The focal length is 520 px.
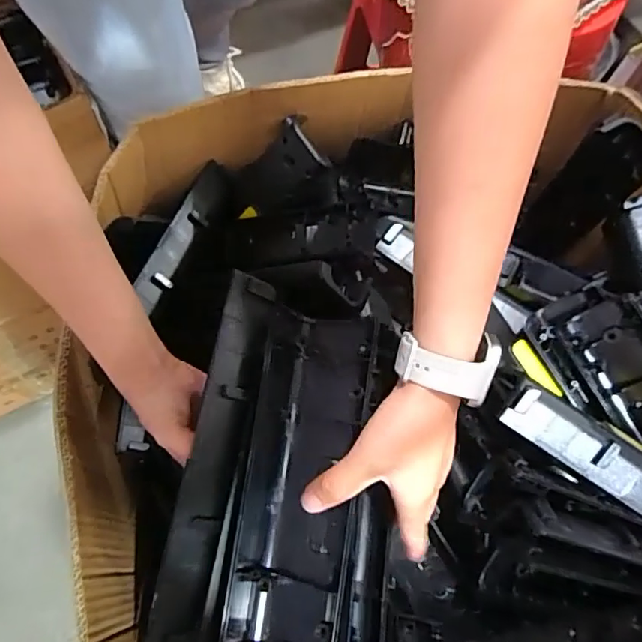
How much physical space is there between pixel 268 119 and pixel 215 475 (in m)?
0.398

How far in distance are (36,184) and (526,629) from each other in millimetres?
469

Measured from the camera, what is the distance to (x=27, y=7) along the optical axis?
430 millimetres

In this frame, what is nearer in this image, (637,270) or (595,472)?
(595,472)

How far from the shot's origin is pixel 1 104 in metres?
0.298

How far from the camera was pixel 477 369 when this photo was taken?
0.301 m

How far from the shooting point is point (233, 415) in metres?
0.335

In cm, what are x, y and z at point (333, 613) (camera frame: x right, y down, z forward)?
(0.7, 17.9, 30.0)

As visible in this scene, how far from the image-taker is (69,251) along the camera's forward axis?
0.336m

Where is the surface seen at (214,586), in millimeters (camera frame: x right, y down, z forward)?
(-68, 170, 309)

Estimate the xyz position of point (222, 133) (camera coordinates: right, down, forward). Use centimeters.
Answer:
(-10.7, -19.4, 56.8)

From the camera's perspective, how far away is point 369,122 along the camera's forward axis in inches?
23.13

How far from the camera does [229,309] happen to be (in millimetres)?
341

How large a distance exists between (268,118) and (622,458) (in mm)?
455

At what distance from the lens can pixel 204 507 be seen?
0.316 metres

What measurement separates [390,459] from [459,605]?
0.210 metres

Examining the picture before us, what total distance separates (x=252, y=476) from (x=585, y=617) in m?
0.288

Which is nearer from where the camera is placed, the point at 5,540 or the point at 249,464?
the point at 249,464

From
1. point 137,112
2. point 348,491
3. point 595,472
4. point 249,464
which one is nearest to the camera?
point 348,491

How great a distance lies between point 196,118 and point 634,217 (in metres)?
0.457

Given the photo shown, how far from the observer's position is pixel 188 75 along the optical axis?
545mm

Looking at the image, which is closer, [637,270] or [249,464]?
[249,464]

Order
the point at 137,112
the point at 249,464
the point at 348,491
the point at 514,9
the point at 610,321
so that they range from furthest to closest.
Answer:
the point at 137,112 → the point at 610,321 → the point at 249,464 → the point at 348,491 → the point at 514,9
